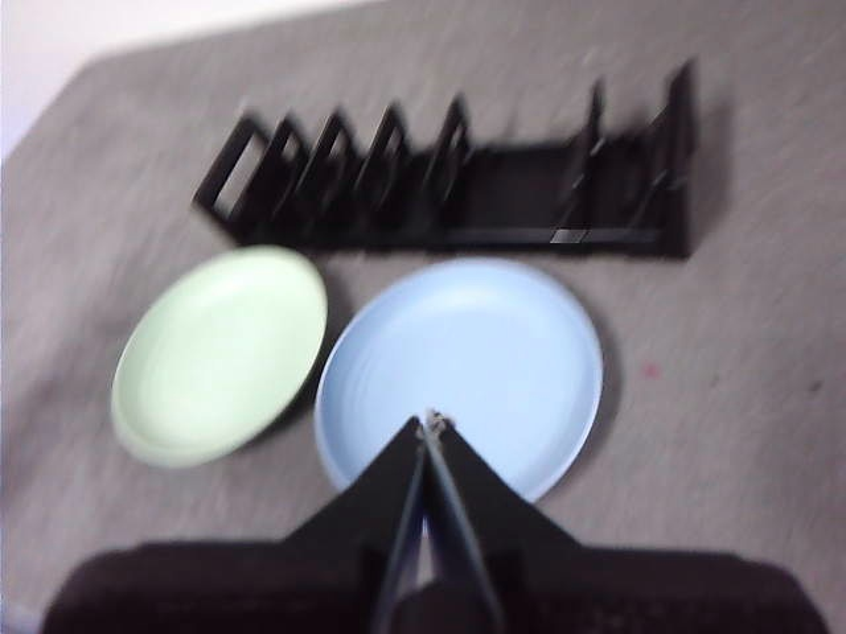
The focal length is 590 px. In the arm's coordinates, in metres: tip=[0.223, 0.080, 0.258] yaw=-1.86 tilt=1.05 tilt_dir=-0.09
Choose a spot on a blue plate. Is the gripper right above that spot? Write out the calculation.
Blue plate: at (459, 373)
Spot straight below the gripper: (575, 626)
Gap right in the picture: about -0.060 m
Gap up in the picture: about 0.166 m
Picture right, in the arm's axes = (cos(yaw), sin(yaw)) = (cos(-1.86), sin(-1.86)) = (-0.285, -0.958)
Picture up, in the arm's axes = (-sin(yaw), cos(yaw)) = (0.958, -0.285)
Move = gap right * picture right + gap up * picture up = -0.060 * (-0.285, -0.958) + 0.166 * (0.958, -0.285) = (0.176, 0.010) m
Target = tip + move = (0.223, 0.080) + (0.176, 0.010) = (0.399, 0.090) m
Length of the move = sqrt(0.176^2 + 0.010^2) = 0.176 m
Lined up (within 0.02 m)? 0.176 >= 0.02, so no
